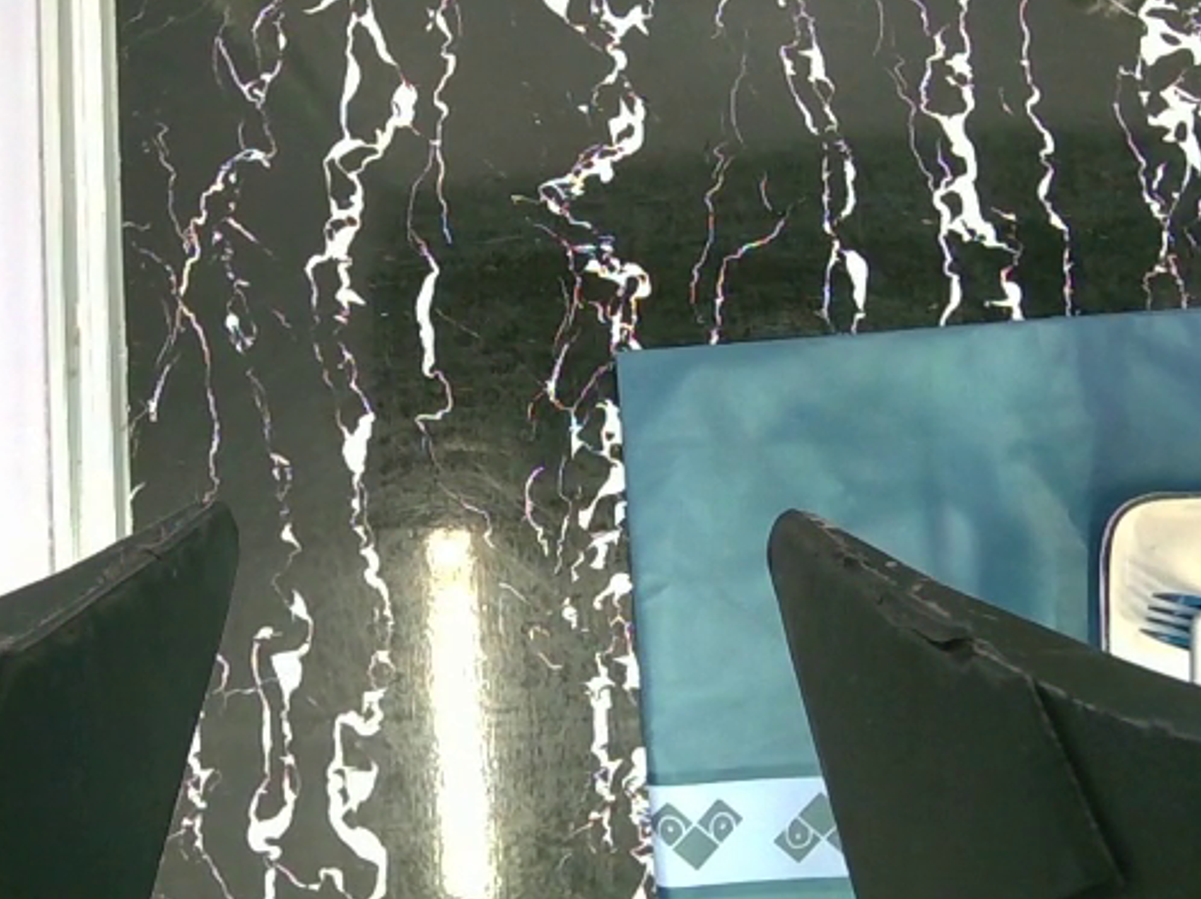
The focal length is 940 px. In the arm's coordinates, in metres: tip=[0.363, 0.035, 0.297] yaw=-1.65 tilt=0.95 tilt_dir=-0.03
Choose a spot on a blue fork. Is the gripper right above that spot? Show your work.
Blue fork: at (1168, 613)
Spot straight below the gripper: (547, 505)
Gap right in the image ≈ 0.258 m
Gap up in the image ≈ -0.042 m
Image right, in the arm's axes = (cos(yaw), sin(yaw)) = (cos(-1.65), sin(-1.65)) = (-0.079, -0.997)
Image up, in the arm's axes = (-sin(yaw), cos(yaw)) = (0.997, -0.079)
Move = gap right × image right + gap up × image up = 0.258 × (-0.079, -0.997) + (-0.042) × (0.997, -0.079) = (-0.062, -0.254) m
Target = tip + move = (0.363, 0.035) + (-0.062, -0.254) = (0.301, -0.219) m
Length of the move = √((-0.062)² + (-0.254)²) = 0.261 m
Lined up (within 0.02 m)? 0.261 ≥ 0.02, so no
